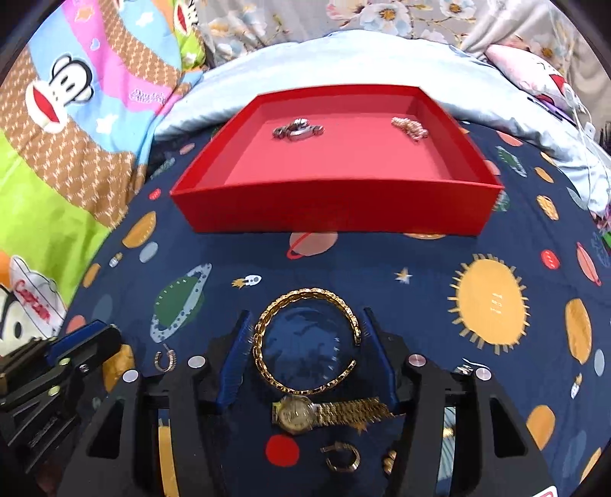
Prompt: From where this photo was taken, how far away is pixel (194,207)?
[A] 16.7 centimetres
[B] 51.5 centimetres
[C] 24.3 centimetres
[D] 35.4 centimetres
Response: [A]

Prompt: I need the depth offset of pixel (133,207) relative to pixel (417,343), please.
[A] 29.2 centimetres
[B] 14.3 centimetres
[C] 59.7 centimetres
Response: [B]

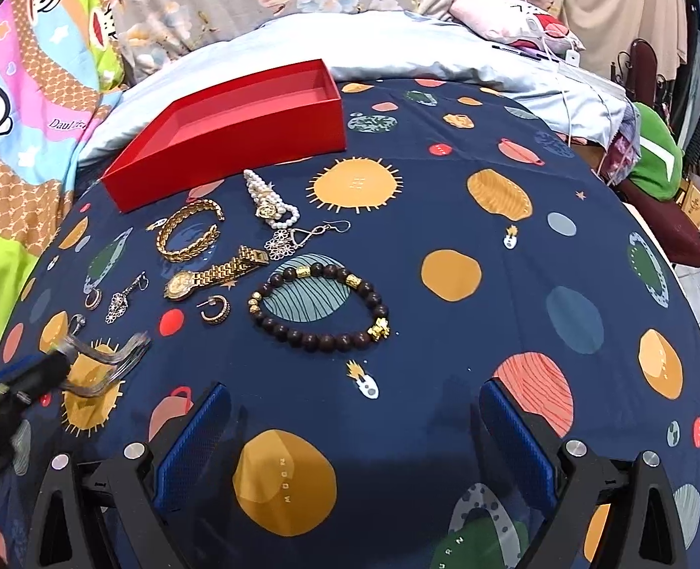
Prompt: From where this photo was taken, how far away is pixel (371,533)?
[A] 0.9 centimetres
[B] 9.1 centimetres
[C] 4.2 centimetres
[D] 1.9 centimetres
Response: [B]

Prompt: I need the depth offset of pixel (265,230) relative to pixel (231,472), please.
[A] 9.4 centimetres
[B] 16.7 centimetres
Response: [A]

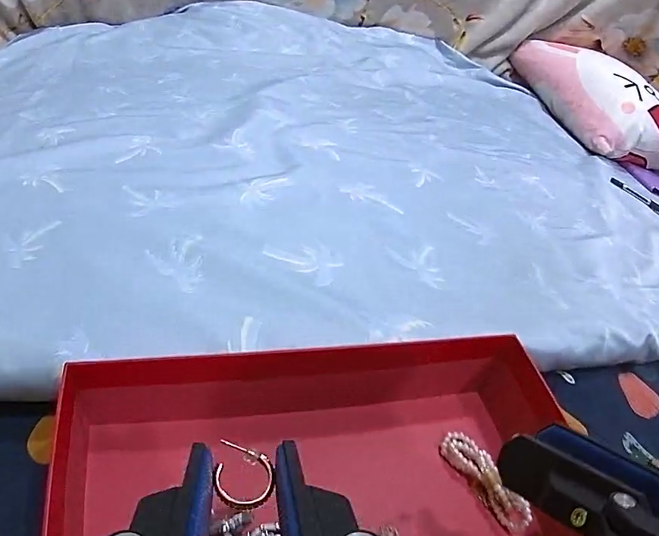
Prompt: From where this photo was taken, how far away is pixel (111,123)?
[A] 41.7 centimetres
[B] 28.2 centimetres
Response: [A]

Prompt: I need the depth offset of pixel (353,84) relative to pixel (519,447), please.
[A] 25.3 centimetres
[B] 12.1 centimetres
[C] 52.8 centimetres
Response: [C]

